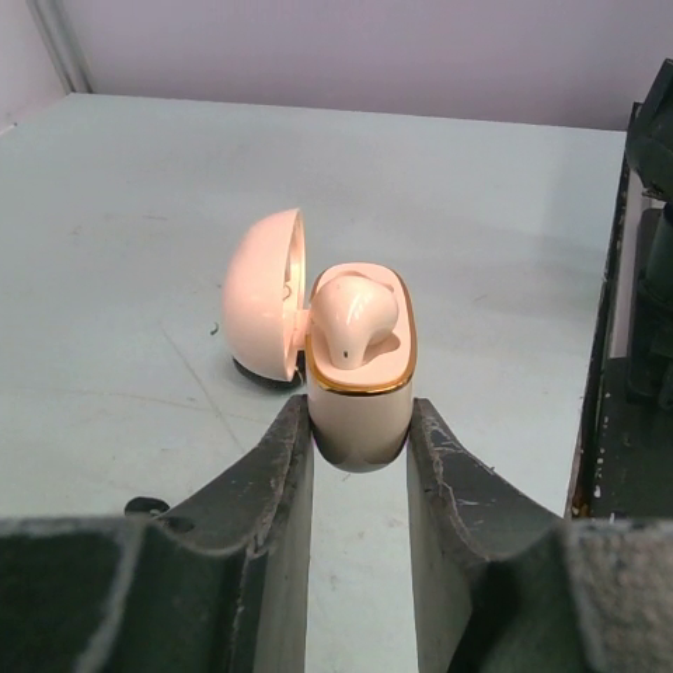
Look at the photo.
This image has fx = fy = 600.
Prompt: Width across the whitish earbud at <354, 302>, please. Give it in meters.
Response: 0.016 m

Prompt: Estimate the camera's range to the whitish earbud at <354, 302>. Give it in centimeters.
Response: 11.6 cm

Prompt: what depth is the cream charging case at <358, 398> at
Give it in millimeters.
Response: 115 mm

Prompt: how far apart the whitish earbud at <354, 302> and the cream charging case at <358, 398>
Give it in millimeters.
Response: 18 mm

